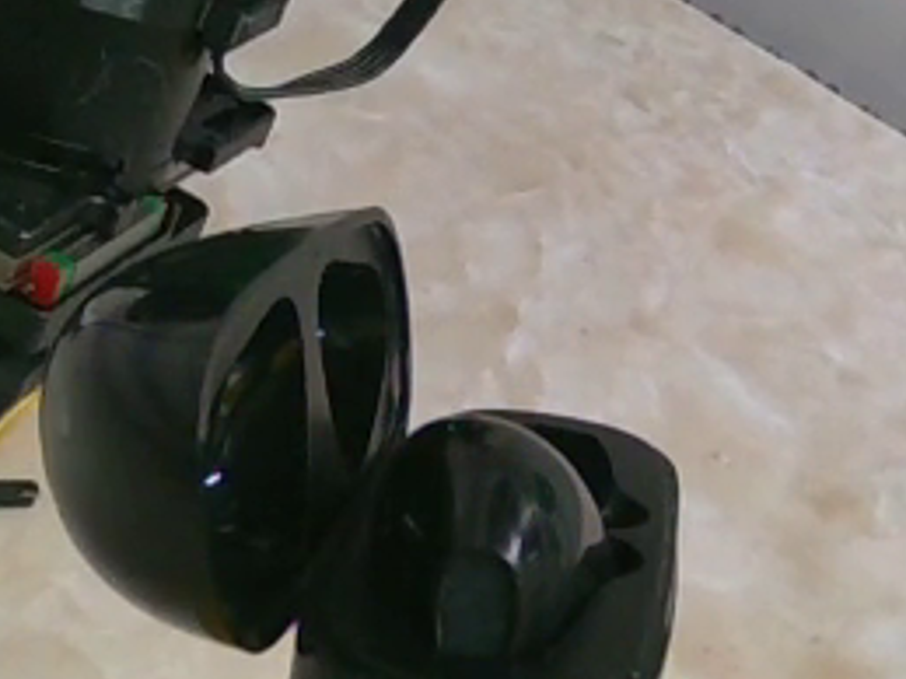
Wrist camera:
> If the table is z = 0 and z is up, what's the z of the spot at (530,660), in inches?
7.9 in
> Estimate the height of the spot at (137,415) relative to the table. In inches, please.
8.0 in
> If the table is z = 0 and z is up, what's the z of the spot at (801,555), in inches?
0.0 in
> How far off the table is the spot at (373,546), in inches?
7.8 in
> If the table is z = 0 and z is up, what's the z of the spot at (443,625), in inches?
7.9 in
